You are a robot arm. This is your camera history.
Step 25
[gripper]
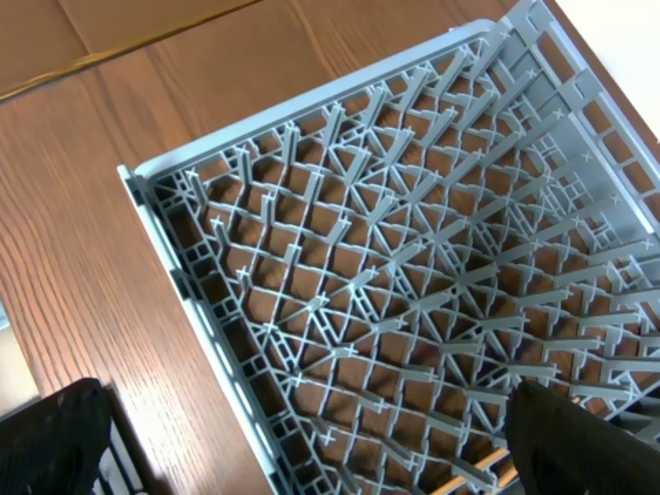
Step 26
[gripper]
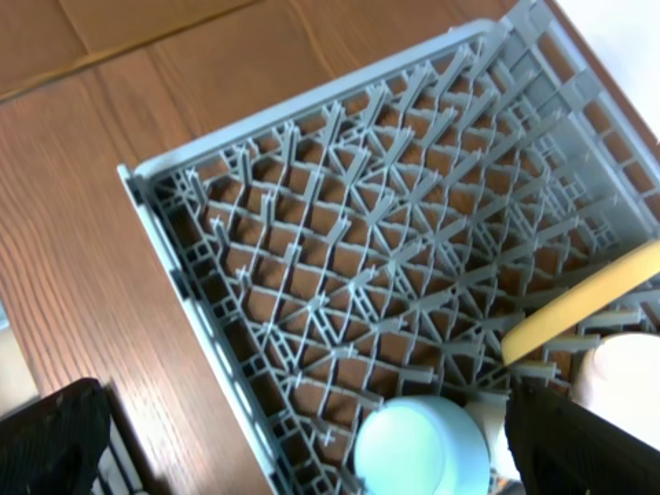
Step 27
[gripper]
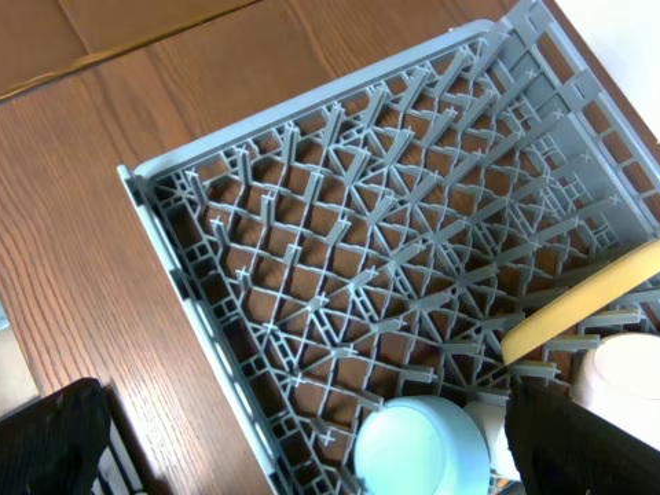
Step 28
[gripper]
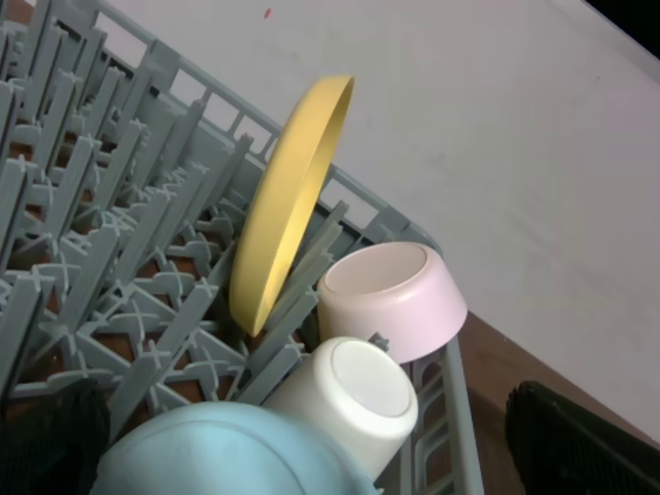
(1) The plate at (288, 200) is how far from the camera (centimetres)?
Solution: The camera is 23.2 centimetres from the plate at (288, 200).
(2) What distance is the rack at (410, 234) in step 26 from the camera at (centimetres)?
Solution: The rack at (410, 234) in step 26 sits about 52.5 centimetres away.
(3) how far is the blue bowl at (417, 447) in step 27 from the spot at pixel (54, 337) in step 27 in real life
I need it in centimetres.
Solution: approx 37.8 centimetres
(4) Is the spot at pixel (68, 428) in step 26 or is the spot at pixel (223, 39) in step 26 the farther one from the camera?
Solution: The more distant is the spot at pixel (223, 39) in step 26.
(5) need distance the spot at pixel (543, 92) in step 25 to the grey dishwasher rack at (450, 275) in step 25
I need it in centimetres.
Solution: ~25.9 centimetres
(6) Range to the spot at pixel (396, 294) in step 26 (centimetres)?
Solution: Close to 50.3 centimetres.
